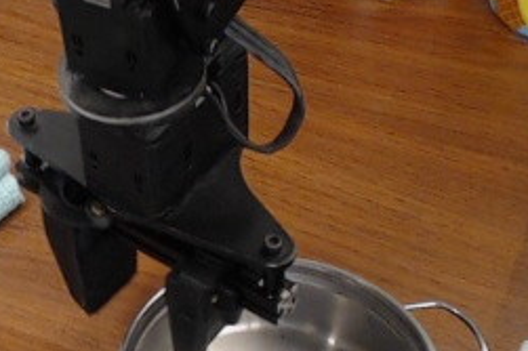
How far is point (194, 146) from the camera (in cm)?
35.4
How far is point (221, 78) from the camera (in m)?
0.350
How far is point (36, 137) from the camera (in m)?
0.388
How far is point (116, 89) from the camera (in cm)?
32.9
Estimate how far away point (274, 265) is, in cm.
34.6
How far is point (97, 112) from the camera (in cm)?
32.8
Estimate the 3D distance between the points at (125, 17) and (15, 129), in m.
0.092
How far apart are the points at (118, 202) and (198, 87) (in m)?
0.051
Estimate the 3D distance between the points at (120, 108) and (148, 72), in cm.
1.5
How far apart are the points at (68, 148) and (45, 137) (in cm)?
0.9
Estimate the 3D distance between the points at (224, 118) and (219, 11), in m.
0.049
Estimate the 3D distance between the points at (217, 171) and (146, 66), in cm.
6.4
